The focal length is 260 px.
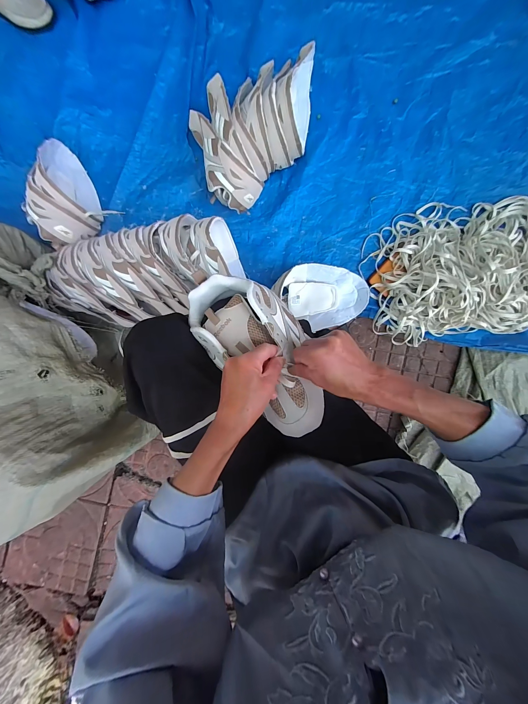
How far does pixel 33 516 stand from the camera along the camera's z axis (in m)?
0.49

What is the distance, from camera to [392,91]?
0.64 m

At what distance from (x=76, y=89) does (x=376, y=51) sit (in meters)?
0.79

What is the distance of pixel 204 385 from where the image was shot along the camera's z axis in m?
0.34

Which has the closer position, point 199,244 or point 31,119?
point 199,244

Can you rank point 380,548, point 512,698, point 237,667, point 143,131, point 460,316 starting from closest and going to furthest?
point 512,698 → point 237,667 → point 380,548 → point 460,316 → point 143,131

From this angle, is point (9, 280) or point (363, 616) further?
point (9, 280)

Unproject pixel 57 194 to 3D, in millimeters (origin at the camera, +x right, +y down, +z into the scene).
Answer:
(-465, -354, 580)

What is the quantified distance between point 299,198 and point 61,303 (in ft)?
2.16

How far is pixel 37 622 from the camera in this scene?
0.76 meters

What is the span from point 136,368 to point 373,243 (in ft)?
2.11

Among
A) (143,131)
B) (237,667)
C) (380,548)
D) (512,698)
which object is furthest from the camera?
(143,131)

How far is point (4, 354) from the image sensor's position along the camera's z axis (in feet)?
1.52

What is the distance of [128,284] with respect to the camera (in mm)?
600

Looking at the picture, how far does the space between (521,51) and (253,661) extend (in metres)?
1.20

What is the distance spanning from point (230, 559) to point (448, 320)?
67.6 centimetres

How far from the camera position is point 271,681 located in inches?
7.43

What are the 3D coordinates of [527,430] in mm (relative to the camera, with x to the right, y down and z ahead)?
(264, 78, 258)

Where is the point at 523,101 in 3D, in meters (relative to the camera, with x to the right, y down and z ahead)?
(0.608, -0.587, 0.603)

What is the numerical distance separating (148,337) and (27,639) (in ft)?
3.44

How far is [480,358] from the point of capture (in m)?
0.64

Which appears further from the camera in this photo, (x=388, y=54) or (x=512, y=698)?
(x=388, y=54)

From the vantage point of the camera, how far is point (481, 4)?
59.9 centimetres
